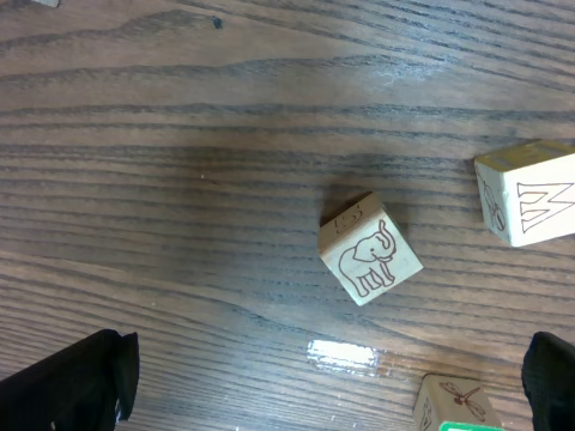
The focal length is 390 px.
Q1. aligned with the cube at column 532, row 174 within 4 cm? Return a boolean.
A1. False

